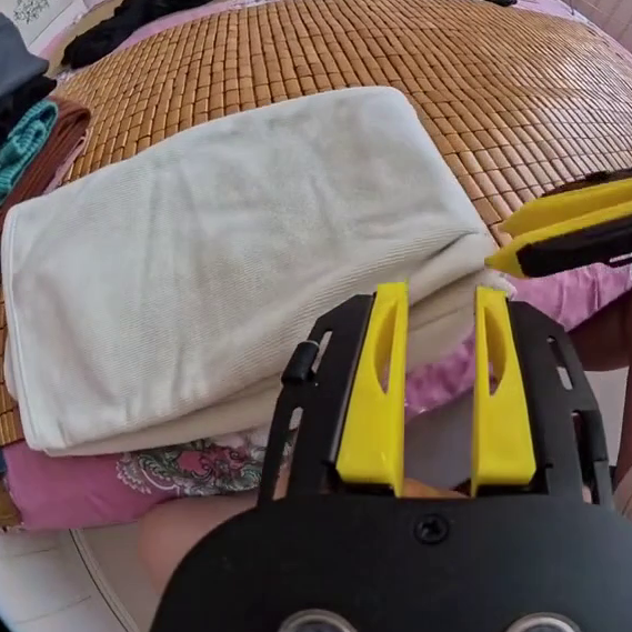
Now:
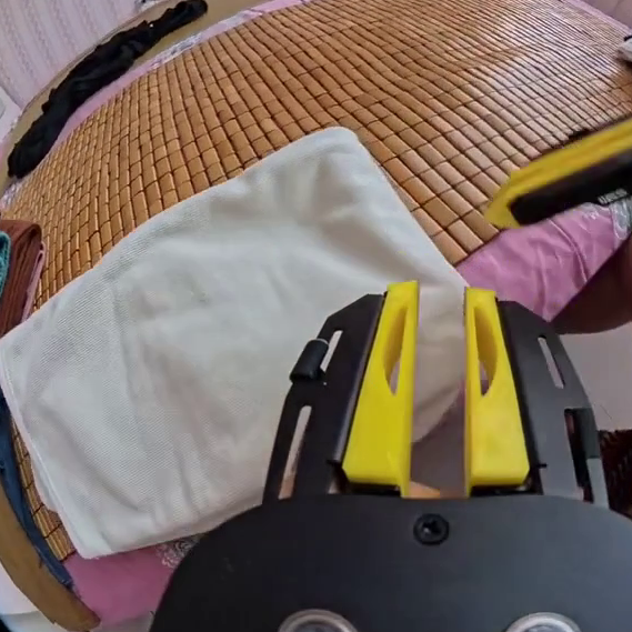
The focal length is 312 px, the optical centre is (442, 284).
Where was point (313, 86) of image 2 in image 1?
[389, 70]
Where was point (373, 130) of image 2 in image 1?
[438, 124]
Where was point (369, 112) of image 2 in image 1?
[437, 108]
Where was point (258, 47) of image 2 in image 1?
[342, 19]
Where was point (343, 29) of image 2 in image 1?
[424, 28]
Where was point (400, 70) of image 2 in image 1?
[469, 79]
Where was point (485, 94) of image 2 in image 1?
[541, 123]
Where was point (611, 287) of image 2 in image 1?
[613, 324]
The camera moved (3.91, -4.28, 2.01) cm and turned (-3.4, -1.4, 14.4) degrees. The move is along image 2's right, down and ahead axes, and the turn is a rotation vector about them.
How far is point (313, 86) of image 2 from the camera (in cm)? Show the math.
Same point in image 1: (389, 70)
Lens distortion: too large to triangulate
Depth by eye ≈ 44.8 cm
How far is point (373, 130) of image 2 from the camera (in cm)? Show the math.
Same point in image 1: (438, 124)
Lens distortion: too large to triangulate
Depth by eye ≈ 41.0 cm
